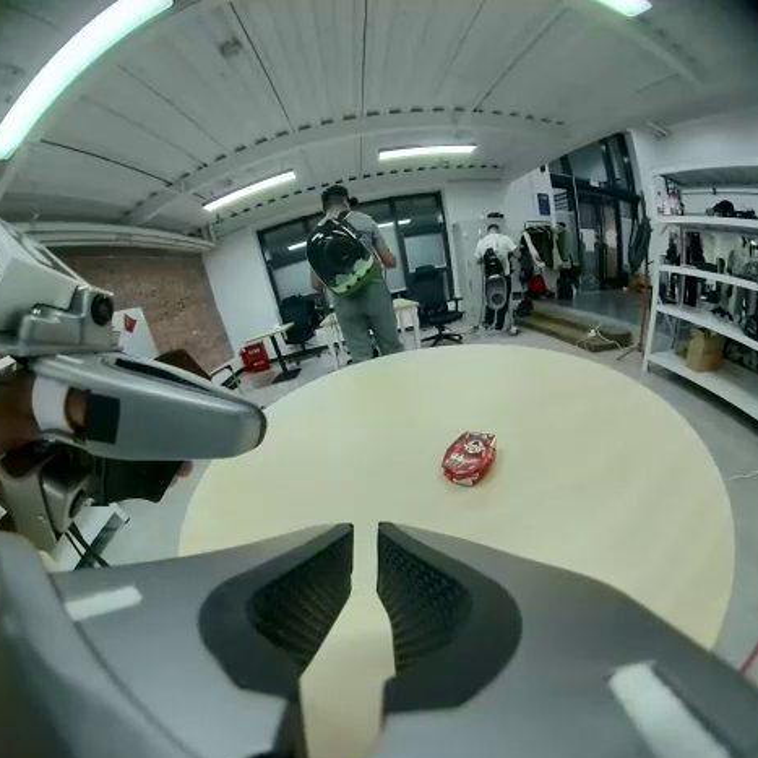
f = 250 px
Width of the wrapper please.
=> 7.2 cm
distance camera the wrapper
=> 34.0 cm
